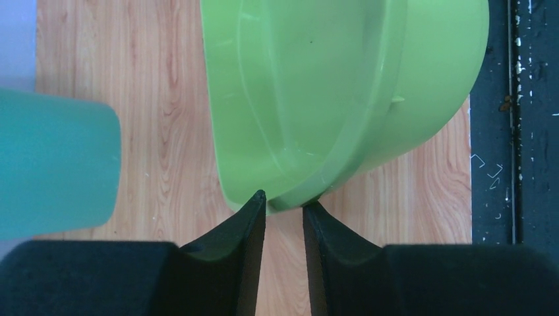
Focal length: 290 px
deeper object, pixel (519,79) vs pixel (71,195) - pixel (71,195)
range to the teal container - 355 mm
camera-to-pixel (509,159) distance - 254 mm
